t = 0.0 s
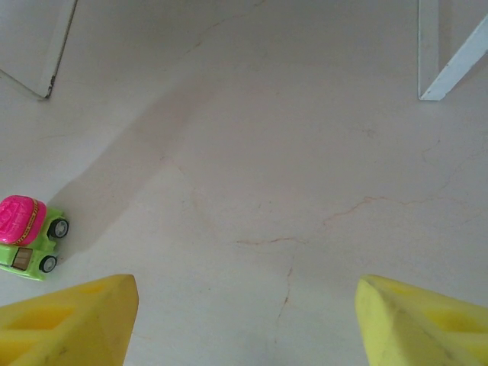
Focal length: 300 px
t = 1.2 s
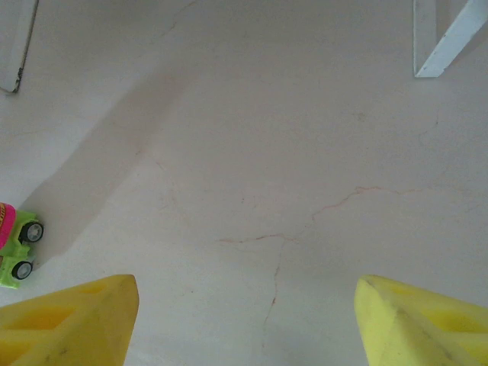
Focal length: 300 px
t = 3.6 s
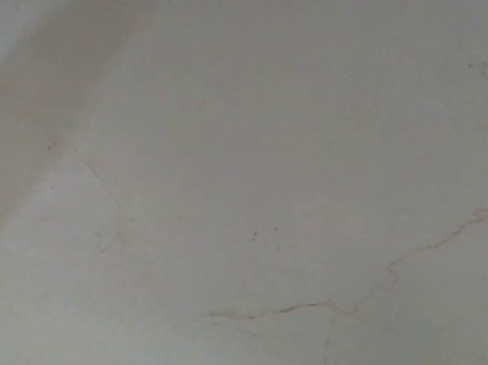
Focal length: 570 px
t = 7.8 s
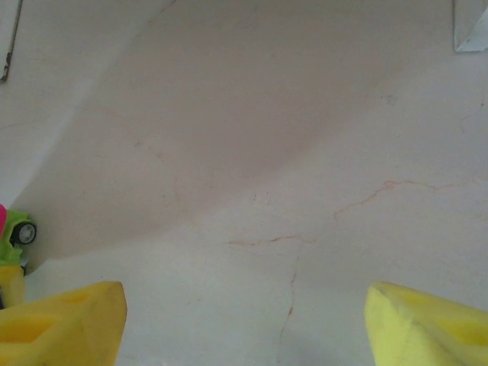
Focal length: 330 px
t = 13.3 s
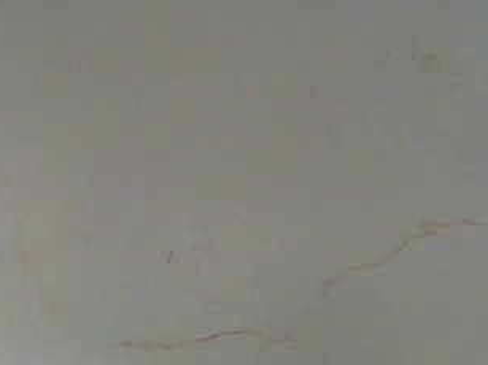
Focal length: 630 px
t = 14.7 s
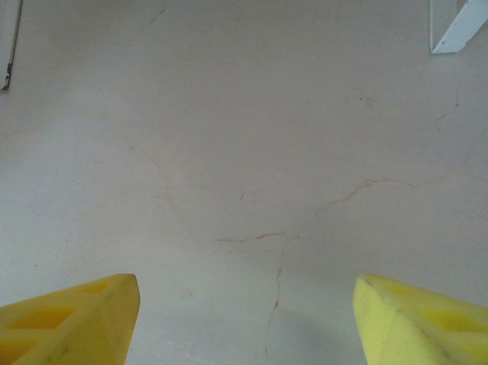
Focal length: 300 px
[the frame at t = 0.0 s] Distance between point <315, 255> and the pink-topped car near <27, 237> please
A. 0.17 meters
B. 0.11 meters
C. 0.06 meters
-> A.
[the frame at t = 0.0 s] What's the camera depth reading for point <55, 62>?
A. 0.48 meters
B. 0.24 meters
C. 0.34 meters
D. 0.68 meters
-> B.
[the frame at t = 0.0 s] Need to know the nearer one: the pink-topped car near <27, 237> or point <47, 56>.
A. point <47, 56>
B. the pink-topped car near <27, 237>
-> B.
